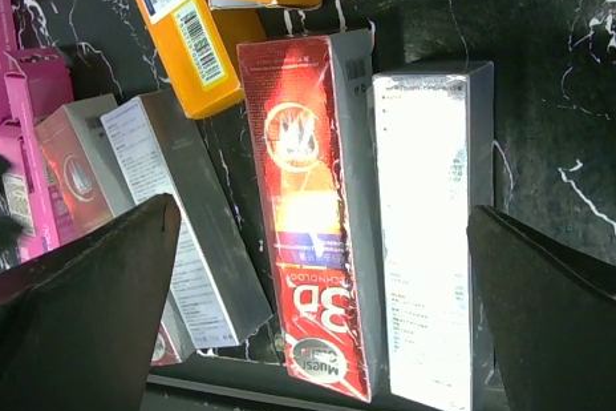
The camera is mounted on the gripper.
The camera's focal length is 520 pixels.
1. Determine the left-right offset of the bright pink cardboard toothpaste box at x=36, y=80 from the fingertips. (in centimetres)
21.3 cm left
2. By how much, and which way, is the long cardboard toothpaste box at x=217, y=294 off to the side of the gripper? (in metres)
0.065 m left
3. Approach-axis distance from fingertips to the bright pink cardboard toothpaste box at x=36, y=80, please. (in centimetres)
Roughly 20.7 cm
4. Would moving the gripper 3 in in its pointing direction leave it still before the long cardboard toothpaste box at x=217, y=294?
No
